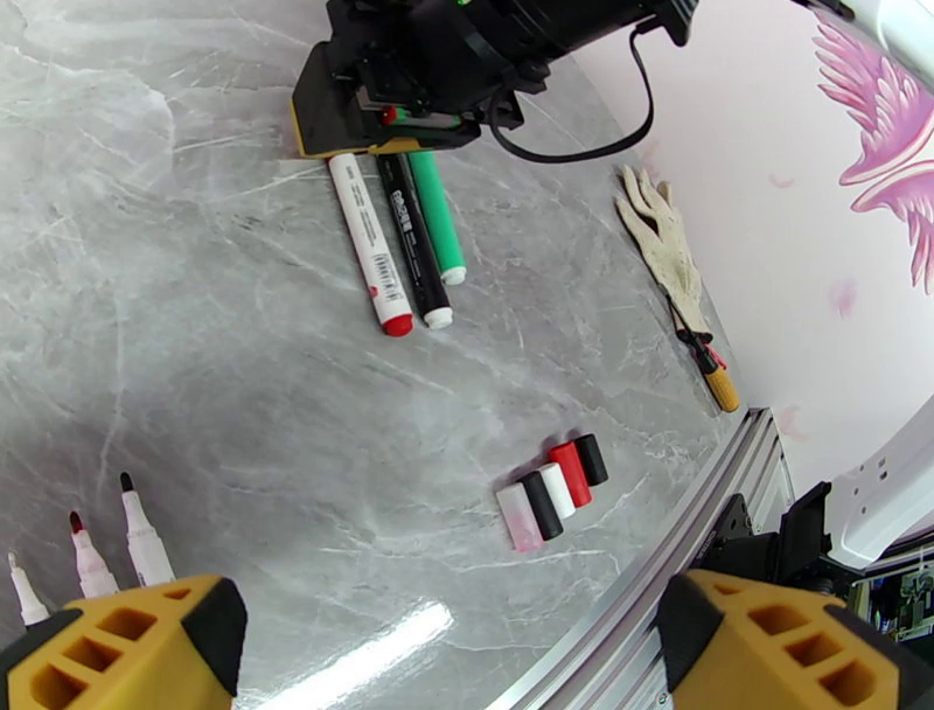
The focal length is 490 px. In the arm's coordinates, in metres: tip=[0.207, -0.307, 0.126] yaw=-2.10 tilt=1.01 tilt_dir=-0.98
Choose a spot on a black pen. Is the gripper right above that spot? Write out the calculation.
Black pen: at (432, 304)
Going straight down, the gripper lands at: (290, 576)
Offset right in the image: about 0.058 m
Offset up in the image: about 0.138 m
Image right, in the arm's axes = (cos(yaw), sin(yaw)) = (cos(-2.10), sin(-2.10)) = (-0.505, -0.863)
Image up, in the arm's axes = (-sin(yaw), cos(yaw)) = (0.863, -0.505)
Move = offset right * image right + offset up * image up = 0.058 * (-0.505, -0.863) + 0.138 * (0.863, -0.505) = (0.090, -0.120) m
New position = tip + move = (0.207, -0.307) + (0.090, -0.120) = (0.297, -0.427) m
Distance to move = sqrt(0.090^2 + (-0.120)^2) = 0.150 m
Lined up (within 0.02 m)? 0.150 >= 0.02, so no
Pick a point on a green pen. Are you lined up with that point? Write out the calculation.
Green pen: at (430, 188)
Going straight down, the gripper lands at: (290, 576)
Offset right in the image: about 0.054 m
Offset up in the image: about 0.218 m
Image right, in the arm's axes = (cos(yaw), sin(yaw)) = (cos(-2.10), sin(-2.10)) = (-0.505, -0.863)
Image up, in the arm's axes = (-sin(yaw), cos(yaw)) = (0.863, -0.505)
Move = offset right * image right + offset up * image up = 0.054 * (-0.505, -0.863) + 0.218 * (0.863, -0.505) = (0.161, -0.157) m
New position = tip + move = (0.207, -0.307) + (0.161, -0.157) = (0.368, -0.464) m
Distance to move = sqrt(0.161^2 + (-0.157)^2) = 0.225 m
Lined up (within 0.02 m)? 0.225 >= 0.02, so no
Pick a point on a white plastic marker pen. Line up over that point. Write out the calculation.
White plastic marker pen: at (381, 275)
Going straight down, the gripper lands at: (290, 576)
Offset right in the image: about 0.027 m
Offset up in the image: about 0.146 m
Image right, in the arm's axes = (cos(yaw), sin(yaw)) = (cos(-2.10), sin(-2.10)) = (-0.505, -0.863)
Image up, in the arm's axes = (-sin(yaw), cos(yaw)) = (0.863, -0.505)
Move = offset right * image right + offset up * image up = 0.027 * (-0.505, -0.863) + 0.146 * (0.863, -0.505) = (0.112, -0.097) m
New position = tip + move = (0.207, -0.307) + (0.112, -0.097) = (0.319, -0.404) m
Distance to move = sqrt(0.112^2 + (-0.097)^2) = 0.148 m
Lined up before the move (within 0.02 m)? 0.148 >= 0.02, so no
